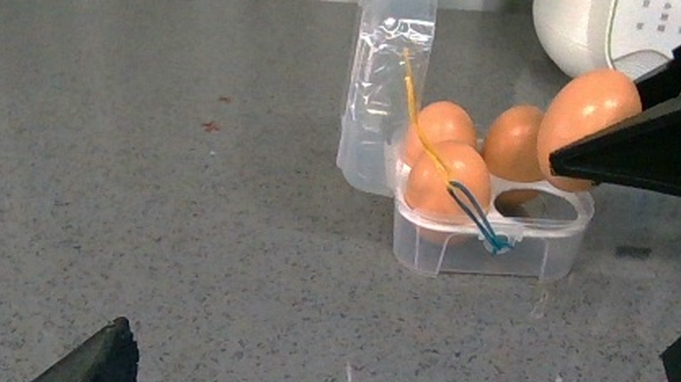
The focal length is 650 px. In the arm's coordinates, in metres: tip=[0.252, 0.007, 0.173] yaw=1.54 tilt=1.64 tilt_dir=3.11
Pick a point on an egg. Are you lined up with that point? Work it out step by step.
Egg: at (600, 98)
Going straight down, the gripper lands: below the picture
Gap right in the picture ≈ 0.104 m
Gap up in the picture ≈ 0.194 m
Picture right, in the arm's axes = (cos(yaw), sin(yaw)) = (cos(1.54), sin(1.54)) = (0.031, 1.000)
Picture up, in the arm's axes = (-sin(yaw), cos(yaw)) = (-1.000, 0.031)
Move = gap right * picture right + gap up * picture up = 0.104 * (0.031, 1.000) + 0.194 * (-1.000, 0.031) = (-0.191, 0.110) m
Target = tip + move = (0.252, 0.007) + (-0.191, 0.110) = (0.061, 0.117) m
Length of the move = sqrt((-0.191)^2 + 0.110^2) = 0.220 m
Lined up (within 0.02 m)? 0.220 >= 0.02, so no
